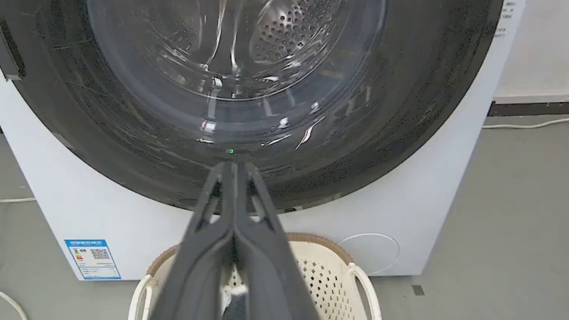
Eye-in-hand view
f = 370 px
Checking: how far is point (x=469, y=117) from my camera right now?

470 millimeters

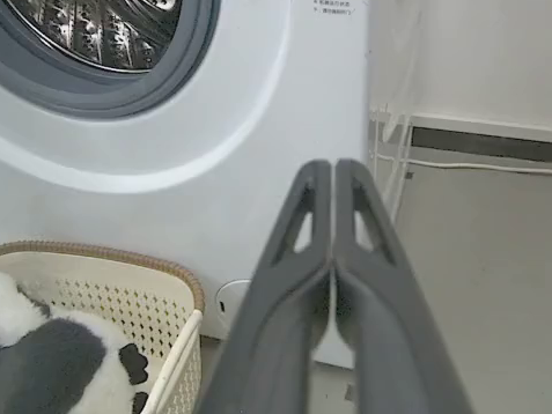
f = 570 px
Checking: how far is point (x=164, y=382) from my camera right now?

511 millimeters

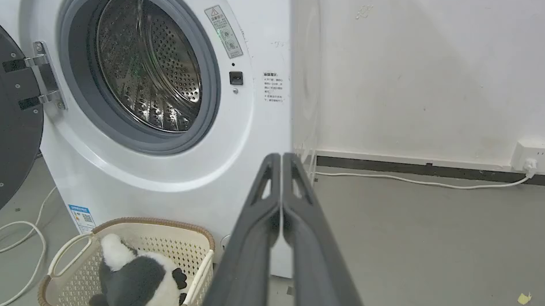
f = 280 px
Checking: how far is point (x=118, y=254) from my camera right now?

593 millimeters

